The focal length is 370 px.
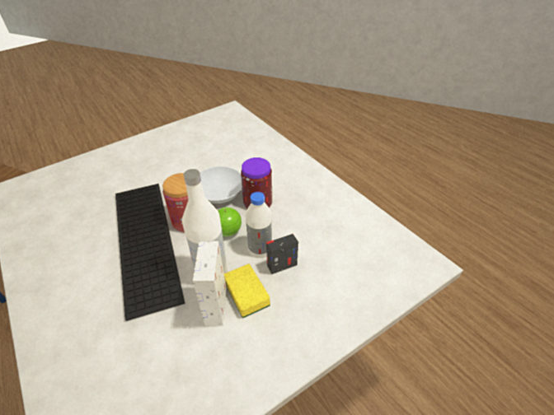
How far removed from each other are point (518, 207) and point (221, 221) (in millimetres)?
1844

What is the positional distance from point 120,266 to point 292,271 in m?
0.413

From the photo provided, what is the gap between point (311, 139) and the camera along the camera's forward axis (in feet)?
8.451

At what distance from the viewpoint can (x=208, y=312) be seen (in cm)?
73.5

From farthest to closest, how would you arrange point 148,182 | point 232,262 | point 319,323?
point 148,182 > point 232,262 > point 319,323

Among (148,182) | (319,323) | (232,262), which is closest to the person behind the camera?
(319,323)

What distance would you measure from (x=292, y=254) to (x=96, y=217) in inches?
22.36

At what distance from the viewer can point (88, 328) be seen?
0.764m

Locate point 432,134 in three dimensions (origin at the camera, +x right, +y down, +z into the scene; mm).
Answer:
(1048, -496, 2603)

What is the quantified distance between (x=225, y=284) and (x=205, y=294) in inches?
5.46

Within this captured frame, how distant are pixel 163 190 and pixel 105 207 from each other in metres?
0.262

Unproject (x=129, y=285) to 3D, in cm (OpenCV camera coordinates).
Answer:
(-34.0, 17.9, 82.4)

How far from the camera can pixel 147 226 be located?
95.9cm

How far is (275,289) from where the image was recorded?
0.840m

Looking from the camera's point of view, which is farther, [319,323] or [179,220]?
[179,220]

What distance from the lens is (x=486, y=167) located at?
2.337 metres

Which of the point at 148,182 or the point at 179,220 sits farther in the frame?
the point at 148,182

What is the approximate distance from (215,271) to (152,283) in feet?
0.761

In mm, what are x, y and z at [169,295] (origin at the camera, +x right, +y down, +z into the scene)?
(-240, 195, 806)

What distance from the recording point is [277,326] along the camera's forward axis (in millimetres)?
775

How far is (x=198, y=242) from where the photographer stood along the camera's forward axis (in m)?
0.739

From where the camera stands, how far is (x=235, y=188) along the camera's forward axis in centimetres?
107.9

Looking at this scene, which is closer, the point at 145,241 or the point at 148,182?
the point at 145,241
